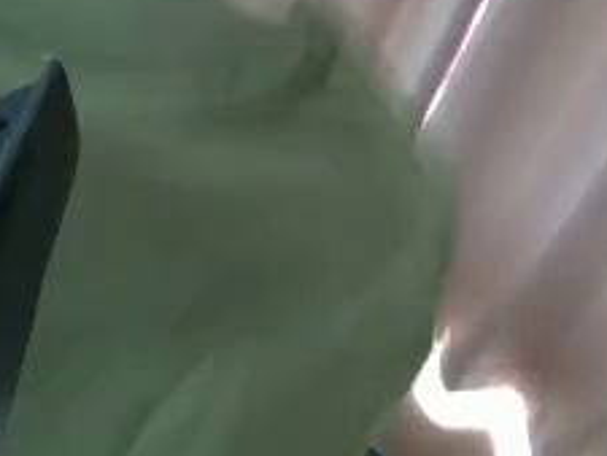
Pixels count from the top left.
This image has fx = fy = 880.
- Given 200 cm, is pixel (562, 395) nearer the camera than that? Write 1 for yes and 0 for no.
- 1
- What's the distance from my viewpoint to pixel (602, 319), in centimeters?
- 102.4 cm
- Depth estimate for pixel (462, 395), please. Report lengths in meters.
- 1.196 m
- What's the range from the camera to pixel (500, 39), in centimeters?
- 88.2 cm
